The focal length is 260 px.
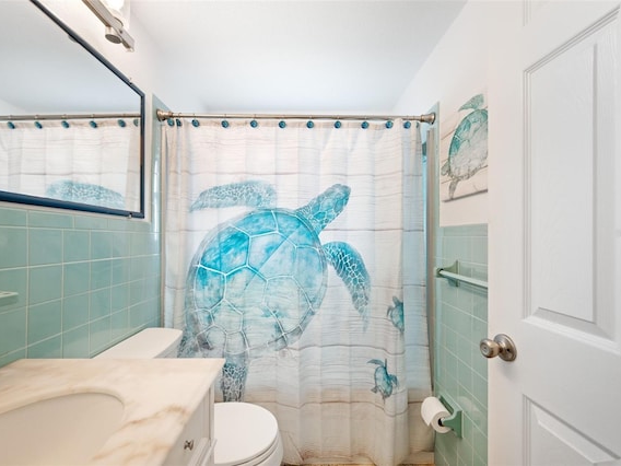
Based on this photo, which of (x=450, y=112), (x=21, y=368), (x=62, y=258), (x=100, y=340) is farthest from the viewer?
(x=450, y=112)

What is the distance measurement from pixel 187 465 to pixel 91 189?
931 millimetres

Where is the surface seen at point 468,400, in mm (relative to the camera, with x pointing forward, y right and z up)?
(1153, 678, -721)

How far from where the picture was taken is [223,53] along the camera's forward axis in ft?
4.71

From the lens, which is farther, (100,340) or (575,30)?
(100,340)

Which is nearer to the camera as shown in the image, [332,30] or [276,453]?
[276,453]

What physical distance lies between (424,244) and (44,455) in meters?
1.59

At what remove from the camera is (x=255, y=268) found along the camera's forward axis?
143 centimetres

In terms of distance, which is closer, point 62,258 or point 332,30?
point 62,258

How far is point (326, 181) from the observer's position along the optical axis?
146 cm

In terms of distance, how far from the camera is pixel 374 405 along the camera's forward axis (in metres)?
1.45

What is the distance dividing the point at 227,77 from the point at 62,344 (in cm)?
159

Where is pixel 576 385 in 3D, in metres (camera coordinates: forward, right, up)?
(0.52, 0.51, -0.29)

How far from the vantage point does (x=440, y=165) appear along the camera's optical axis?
54.2 inches

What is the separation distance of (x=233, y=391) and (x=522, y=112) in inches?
65.7

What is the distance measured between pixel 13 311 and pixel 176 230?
2.54 feet

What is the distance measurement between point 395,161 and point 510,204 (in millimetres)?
849

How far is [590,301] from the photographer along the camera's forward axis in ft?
1.66

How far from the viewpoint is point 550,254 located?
0.58 m

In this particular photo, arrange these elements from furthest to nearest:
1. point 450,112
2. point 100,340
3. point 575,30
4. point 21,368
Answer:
1. point 450,112
2. point 100,340
3. point 21,368
4. point 575,30

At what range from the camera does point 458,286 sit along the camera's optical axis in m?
1.21

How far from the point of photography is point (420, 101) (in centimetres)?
162

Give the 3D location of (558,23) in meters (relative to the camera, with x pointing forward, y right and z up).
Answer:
(0.56, 0.52, 0.44)
